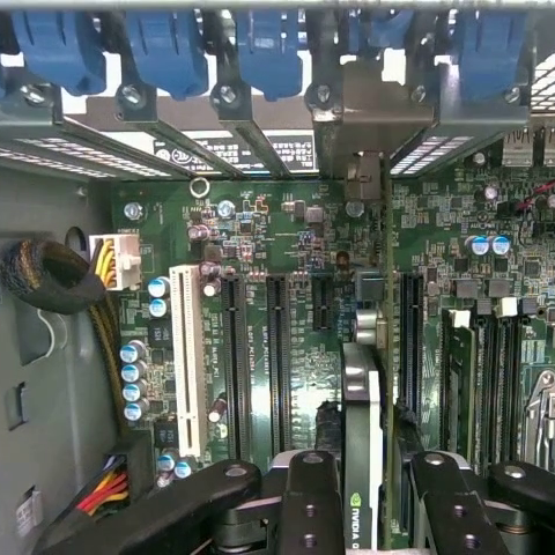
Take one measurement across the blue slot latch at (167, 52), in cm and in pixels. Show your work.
Actual size ≈ 1.2 cm
Edge pixels: (135, 59), (201, 45)
Size in pixels = sqrt((201 - 135)^2 + (59 - 45)^2) = 67 px
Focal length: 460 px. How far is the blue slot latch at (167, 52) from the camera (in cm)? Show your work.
Distance from the camera = focal length * actual size / size in pixels = 460 * 1.2 / 67 = 8.2 cm
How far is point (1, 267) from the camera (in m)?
0.15
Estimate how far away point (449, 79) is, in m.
0.10
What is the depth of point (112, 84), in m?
0.09
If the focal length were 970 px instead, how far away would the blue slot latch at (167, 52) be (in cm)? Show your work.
Distance from the camera = focal length * actual size / size in pixels = 970 * 1.2 / 67 = 17.4 cm
